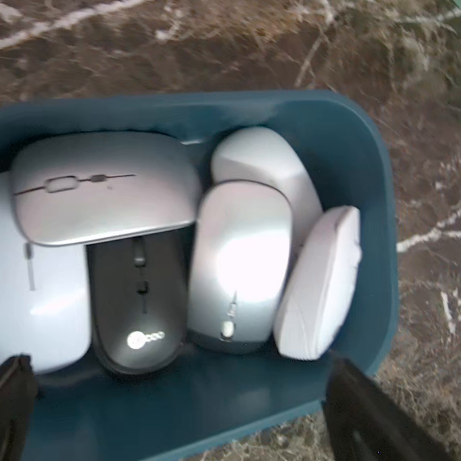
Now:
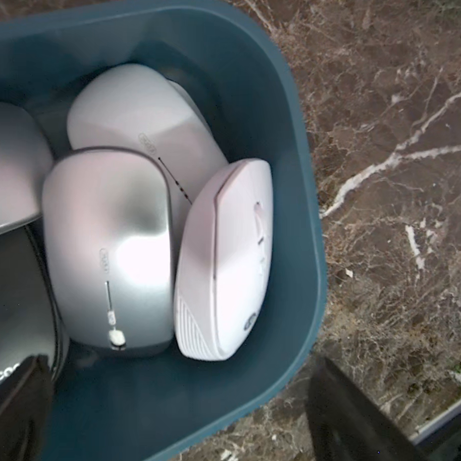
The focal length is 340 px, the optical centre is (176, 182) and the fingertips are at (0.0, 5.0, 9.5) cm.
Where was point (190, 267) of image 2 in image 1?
[307, 274]
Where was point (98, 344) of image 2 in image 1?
[209, 334]
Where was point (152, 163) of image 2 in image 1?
[283, 196]
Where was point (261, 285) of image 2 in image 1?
[348, 303]
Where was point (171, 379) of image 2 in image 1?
[258, 376]
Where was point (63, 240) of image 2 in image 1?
[213, 242]
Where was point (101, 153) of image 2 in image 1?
[249, 184]
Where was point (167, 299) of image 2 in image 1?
[275, 302]
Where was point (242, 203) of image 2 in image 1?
[349, 235]
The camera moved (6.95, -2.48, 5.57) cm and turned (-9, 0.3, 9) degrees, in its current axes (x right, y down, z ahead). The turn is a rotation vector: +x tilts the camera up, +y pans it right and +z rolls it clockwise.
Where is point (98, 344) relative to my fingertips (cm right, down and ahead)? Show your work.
In image 1: (209, 334)
Lens distortion: small
With the camera's turn undone = (209, 334) rotated by (9, -0.3, -9) degrees = (224, 267)
Parallax in x = 224 - 98 = 126 px
Pixels from centre = 224 - 176 = 48 px
Depth = (focal length · move right - pixels from centre · move ahead) / parallax = (340 · 6.95 - 48 · 5.57) / 126 = (2363 - 267.36) / 126 = 2095.64 / 126 = 16.6 cm
Right of the camera ≈ -3.8 cm
Down from the camera ≈ 7.4 cm
Offset = (right, down, depth) - fingertips = (-3.8, 7.4, 16.6) - (0.0, 5.0, 9.5) = (-3.8, 2.4, 7.1) cm
Between the fingers? no
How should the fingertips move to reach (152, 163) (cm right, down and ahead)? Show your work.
In image 1: (283, 196)
Lens distortion: small
With the camera's turn undone = (283, 196) rotated by (9, -0.3, -9) degrees = (279, 126)
Parallax in x = 279 - 152 = 127 px
Pixels from centre = 279 - 176 = 103 px
Depth = (focal length · move right - pixels from centre · move ahead) / parallax = (340 · 6.95 - 103 · 5.57) / 127 = (2363 - 573.71) / 127 = 1789.29 / 127 = 14.1 cm
Right of the camera = (x - centre x) · depth / focal length = (152 - 176) · 14.1 / 340 = -1.0 cm
Down from the camera = (y - centre y) · depth / focal length = (163 - 182) · 14.1 / 340 = -0.8 cm
Offset = (right, down, depth) - fingertips = (-1.0, -0.8, 14.1) - (0.0, 5.0, 9.5) = (-1.0, -5.8, 4.6) cm
Between the fingers? no
